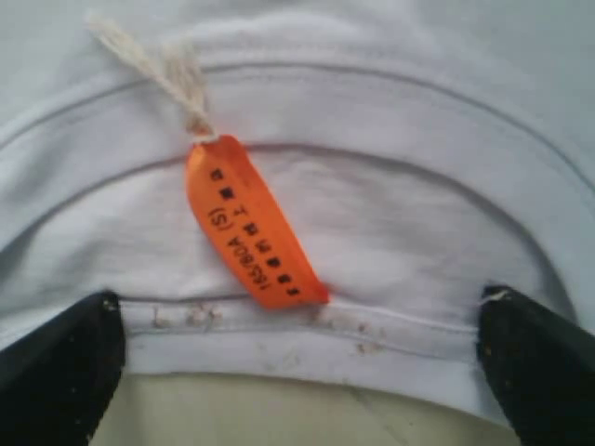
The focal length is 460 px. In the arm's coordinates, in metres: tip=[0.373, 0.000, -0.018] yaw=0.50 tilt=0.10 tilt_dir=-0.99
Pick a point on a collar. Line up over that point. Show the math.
Collar: pixel (372, 349)
Where the gripper would land: (301, 321)
Gap right in the picture ≈ 0.019 m
Gap up in the picture ≈ -0.008 m
Picture right, in the arm's axes = (cos(yaw), sin(yaw)) = (cos(0.50), sin(0.50)) = (0.878, 0.479)
Picture up, in the arm's axes = (-sin(yaw), cos(yaw)) = (-0.479, 0.878)
Move = gap right × picture right + gap up × picture up = 0.019 × (0.878, 0.479) + (-0.008) × (-0.479, 0.878) = (0.021, 0.002) m
New position = tip + move = (0.373, 0.000) + (0.021, 0.002) = (0.394, 0.002) m
Distance to move = √(0.021² + 0.002²) = 0.021 m
Already lined up (within 0.02 m)? 0.021 ≥ 0.02, so no
